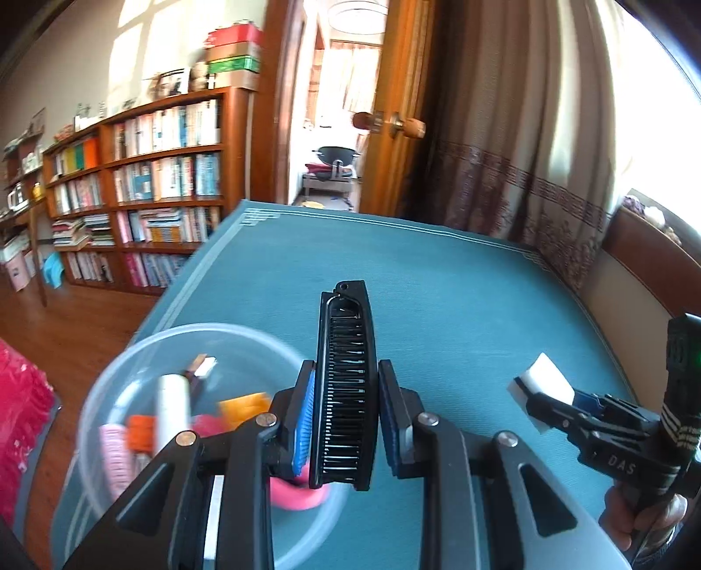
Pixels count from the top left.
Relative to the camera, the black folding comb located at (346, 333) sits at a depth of 12.3 cm.
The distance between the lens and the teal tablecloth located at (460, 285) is 40.1 cm.
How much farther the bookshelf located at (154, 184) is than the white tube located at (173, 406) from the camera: 84.0 cm.
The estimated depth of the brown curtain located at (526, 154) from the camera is 49.6 cm.
